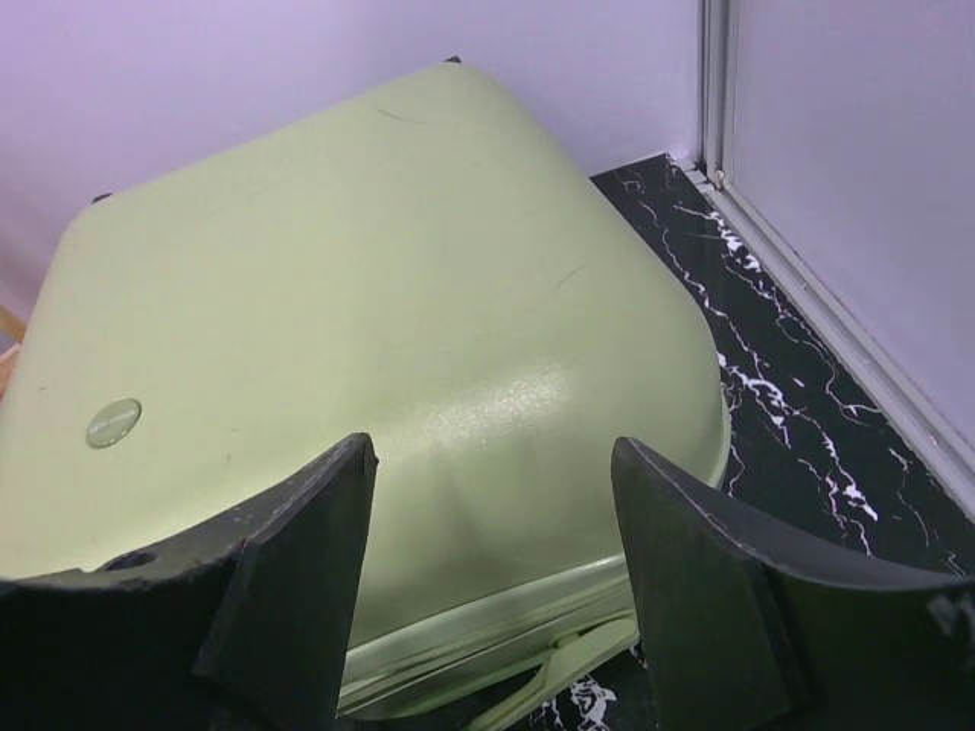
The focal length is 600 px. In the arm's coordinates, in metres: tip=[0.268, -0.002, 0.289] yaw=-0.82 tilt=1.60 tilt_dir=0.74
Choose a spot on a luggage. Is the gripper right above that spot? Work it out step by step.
Luggage: pixel (398, 267)
Where the gripper would land: (615, 708)
Error right in the picture ≈ -0.057 m
Error up in the picture ≈ 0.145 m
Picture right, in the arm's axes = (cos(yaw), sin(yaw)) = (cos(-0.82), sin(-0.82)) = (0.682, -0.731)
Picture up, in the arm's axes = (-sin(yaw), cos(yaw)) = (0.731, 0.682)
Move = error right · picture right + error up · picture up = -0.057 · (0.682, -0.731) + 0.145 · (0.731, 0.682) = (0.067, 0.141) m
New position = tip + move = (0.268, -0.002) + (0.067, 0.141) = (0.335, 0.139) m
Distance to move = √(0.067² + 0.141²) = 0.156 m
Lined up (within 0.02 m)? 0.156 ≥ 0.02, so no
